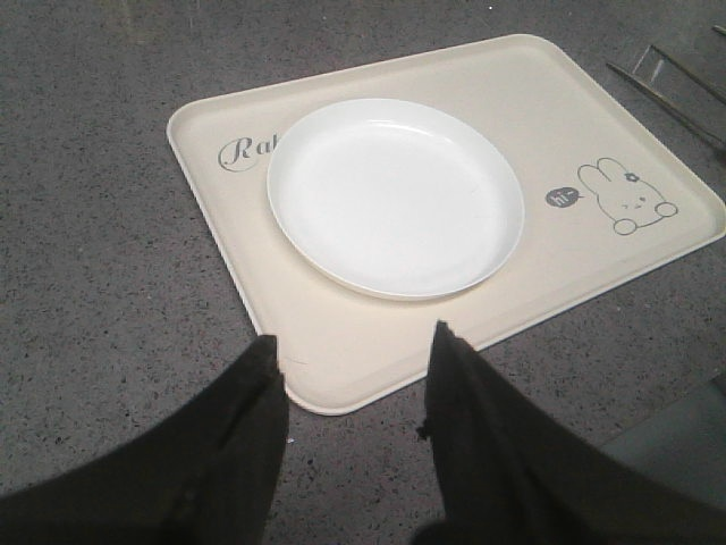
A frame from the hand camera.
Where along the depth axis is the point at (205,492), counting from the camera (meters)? That's 0.070 m.
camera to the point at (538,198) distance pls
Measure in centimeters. The point at (538,198) sits about 42.7 cm away.
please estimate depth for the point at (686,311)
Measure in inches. Its depth is about 15.1 in.
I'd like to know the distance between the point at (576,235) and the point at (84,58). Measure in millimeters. Just about 412 mm.
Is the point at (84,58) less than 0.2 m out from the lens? No
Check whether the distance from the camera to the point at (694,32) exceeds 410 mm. Yes
